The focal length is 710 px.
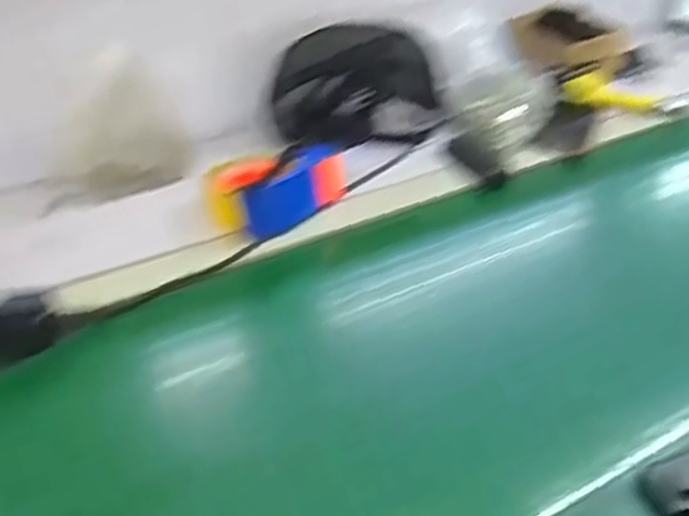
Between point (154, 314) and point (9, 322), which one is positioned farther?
point (154, 314)

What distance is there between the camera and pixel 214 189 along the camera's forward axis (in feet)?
2.632

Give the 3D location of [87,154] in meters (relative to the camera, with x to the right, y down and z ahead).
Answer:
(-0.296, -0.119, 0.820)

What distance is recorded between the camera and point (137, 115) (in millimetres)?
869

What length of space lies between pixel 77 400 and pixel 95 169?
376 mm

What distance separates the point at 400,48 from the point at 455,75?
0.284 feet

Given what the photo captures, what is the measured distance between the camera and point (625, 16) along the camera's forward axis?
142.9 cm

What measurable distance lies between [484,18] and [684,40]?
1.319 feet

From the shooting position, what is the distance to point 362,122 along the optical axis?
1.045 meters

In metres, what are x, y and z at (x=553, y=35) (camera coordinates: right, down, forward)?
(0.358, -0.382, 1.225)

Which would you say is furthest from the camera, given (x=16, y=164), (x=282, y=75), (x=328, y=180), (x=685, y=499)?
(x=282, y=75)

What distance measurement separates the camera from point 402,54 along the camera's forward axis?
1002 millimetres

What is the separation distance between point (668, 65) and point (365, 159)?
2.528 feet

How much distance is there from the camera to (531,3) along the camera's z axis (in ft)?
4.949

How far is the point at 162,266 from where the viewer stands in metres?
0.743

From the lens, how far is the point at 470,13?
61.28 inches

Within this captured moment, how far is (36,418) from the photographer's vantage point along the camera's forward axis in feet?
3.290

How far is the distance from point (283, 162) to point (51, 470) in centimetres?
56.4

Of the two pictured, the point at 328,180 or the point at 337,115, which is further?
the point at 337,115

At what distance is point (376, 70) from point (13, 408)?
697mm

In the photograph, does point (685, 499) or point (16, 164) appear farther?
point (16, 164)

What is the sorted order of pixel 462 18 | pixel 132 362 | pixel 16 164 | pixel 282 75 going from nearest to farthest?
pixel 16 164, pixel 282 75, pixel 132 362, pixel 462 18

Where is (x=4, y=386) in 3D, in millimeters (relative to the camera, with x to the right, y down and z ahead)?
(-462, 175, 969)
